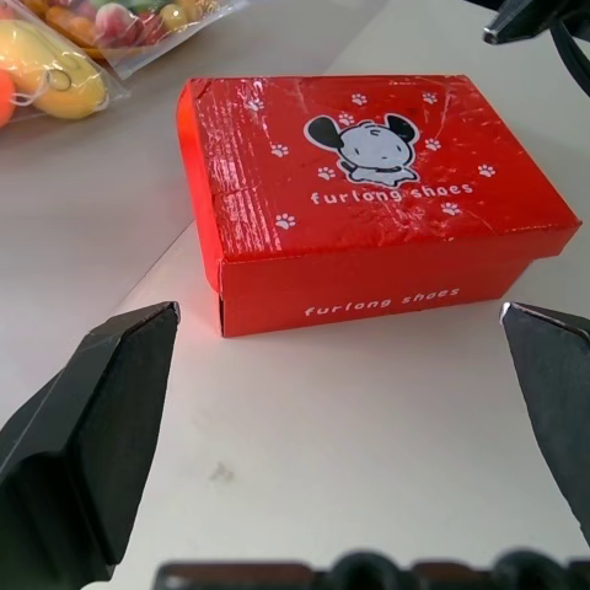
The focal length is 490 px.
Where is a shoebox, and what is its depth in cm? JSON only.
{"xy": [355, 197], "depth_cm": 24.7}
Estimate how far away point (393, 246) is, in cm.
23.3
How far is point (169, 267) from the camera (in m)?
0.30
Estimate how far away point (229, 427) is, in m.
0.24
